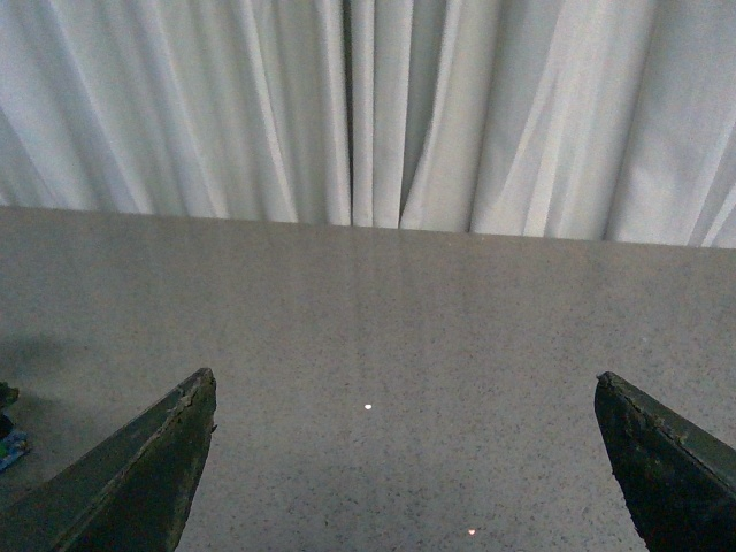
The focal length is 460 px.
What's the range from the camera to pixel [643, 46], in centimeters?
49.4
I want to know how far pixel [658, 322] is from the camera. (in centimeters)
46.9
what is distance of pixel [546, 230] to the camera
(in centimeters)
62.9
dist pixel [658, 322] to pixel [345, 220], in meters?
0.418
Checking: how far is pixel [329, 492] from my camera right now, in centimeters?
32.2
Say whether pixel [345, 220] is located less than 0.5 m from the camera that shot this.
no
